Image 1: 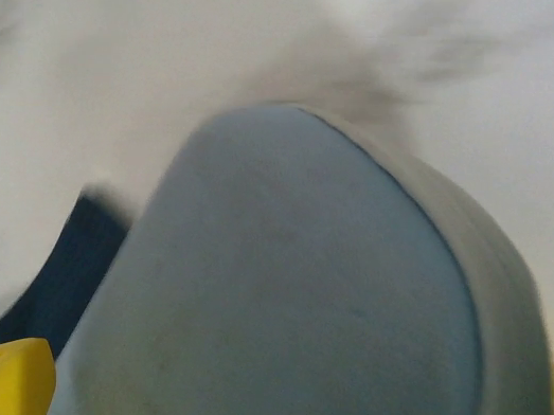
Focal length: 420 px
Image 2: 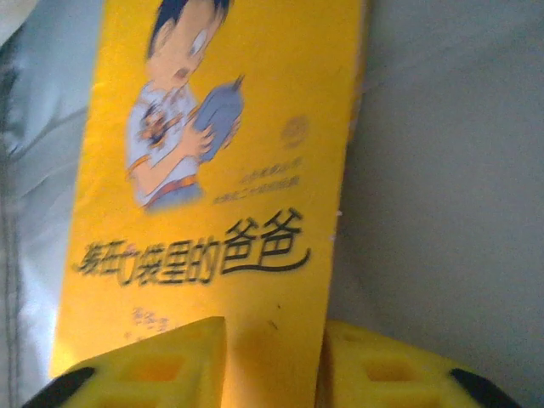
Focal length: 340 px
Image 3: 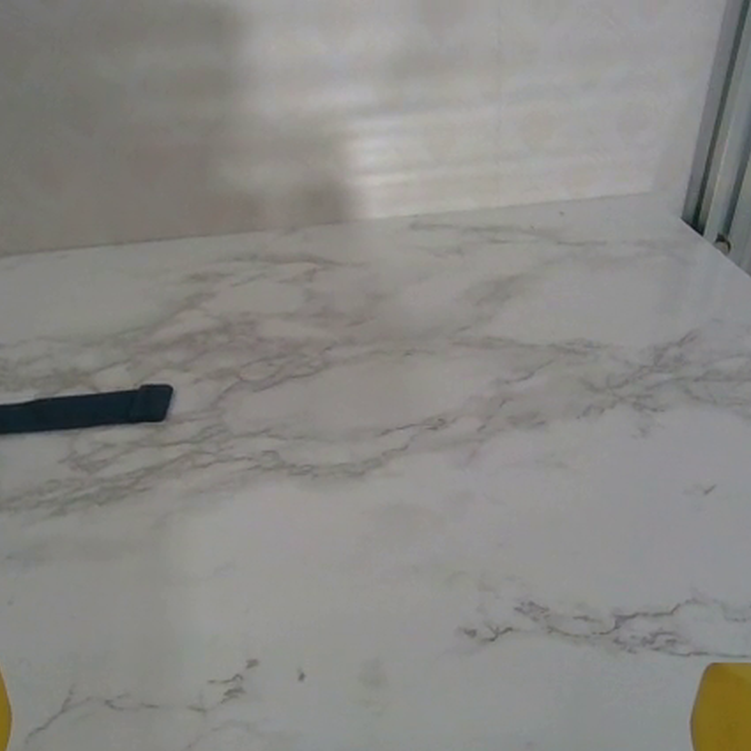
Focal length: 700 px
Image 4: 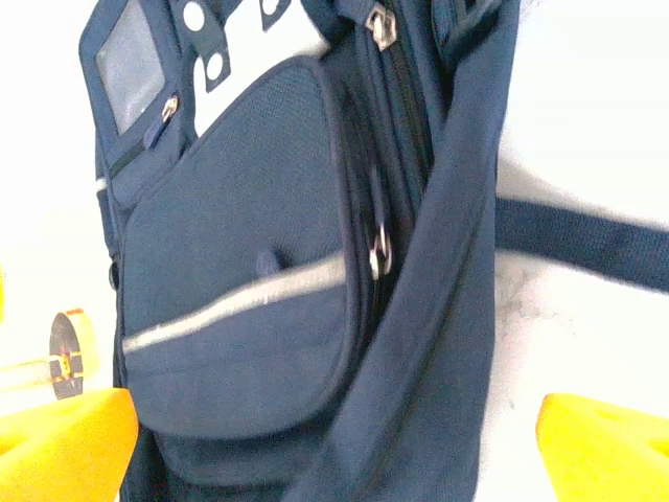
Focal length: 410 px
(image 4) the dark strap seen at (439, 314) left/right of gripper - right
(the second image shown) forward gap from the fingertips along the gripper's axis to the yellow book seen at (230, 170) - 3.8 cm
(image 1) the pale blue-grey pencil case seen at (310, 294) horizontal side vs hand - right
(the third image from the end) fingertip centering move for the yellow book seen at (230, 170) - left: 1.5 cm, up: 3.6 cm
